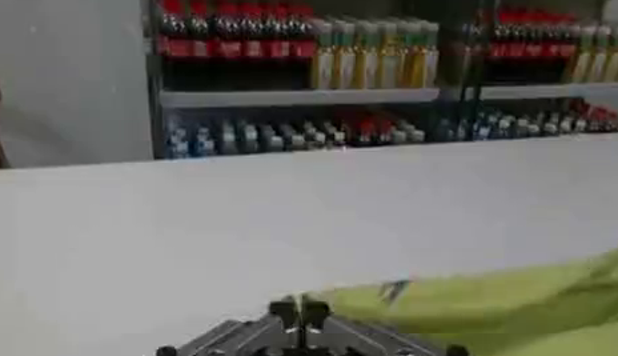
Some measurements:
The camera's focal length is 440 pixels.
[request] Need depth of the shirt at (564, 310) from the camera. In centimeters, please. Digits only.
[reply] 30.8
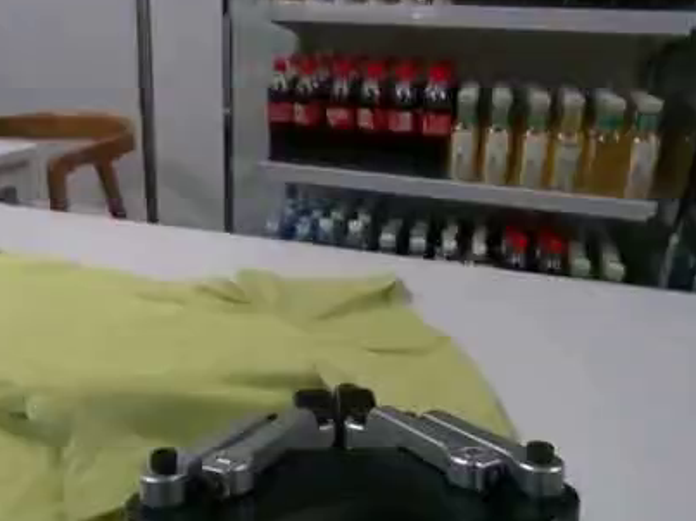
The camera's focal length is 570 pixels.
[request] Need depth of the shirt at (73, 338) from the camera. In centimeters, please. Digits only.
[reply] 40.7
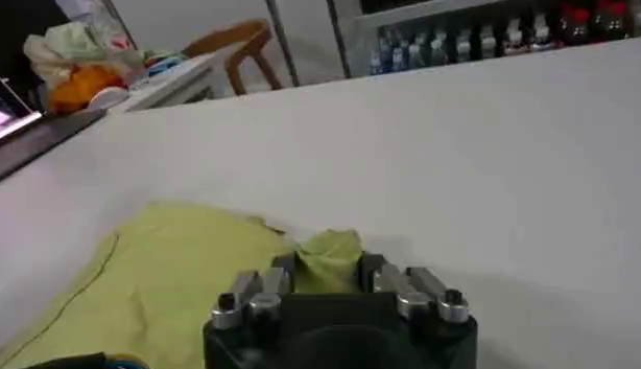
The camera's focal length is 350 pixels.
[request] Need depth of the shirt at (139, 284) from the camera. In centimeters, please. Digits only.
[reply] 26.6
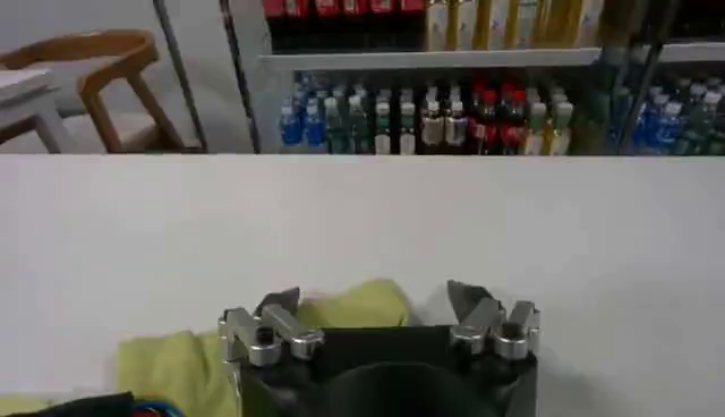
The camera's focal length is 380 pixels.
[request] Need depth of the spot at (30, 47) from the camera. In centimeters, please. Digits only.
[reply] 139.0
